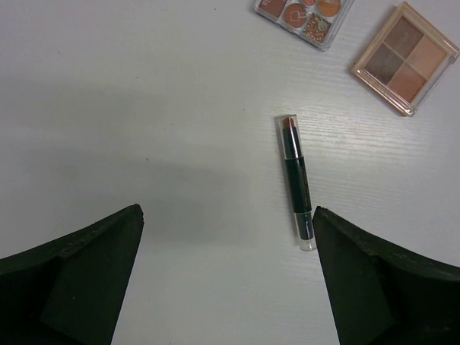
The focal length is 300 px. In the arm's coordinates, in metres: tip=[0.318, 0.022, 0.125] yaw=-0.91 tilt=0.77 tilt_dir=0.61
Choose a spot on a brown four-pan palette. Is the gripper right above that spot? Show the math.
Brown four-pan palette: at (409, 55)
Going straight down, the gripper lands at: (226, 183)
Offset right in the picture ≈ 0.157 m
Offset up in the picture ≈ 0.109 m
Picture right, in the arm's axes = (cos(yaw), sin(yaw)) = (cos(-0.91), sin(-0.91)) = (0.614, -0.790)
Picture up, in the arm's axes = (-sin(yaw), cos(yaw)) = (0.790, 0.614)
Move = offset right * picture right + offset up * picture up = 0.157 * (0.614, -0.790) + 0.109 * (0.790, 0.614) = (0.183, -0.057) m
New position = tip + move = (0.318, 0.022) + (0.183, -0.057) = (0.501, -0.035) m
Distance to move = sqrt(0.183^2 + (-0.057)^2) = 0.192 m
Lined up (within 0.02 m)? 0.192 >= 0.02, so no
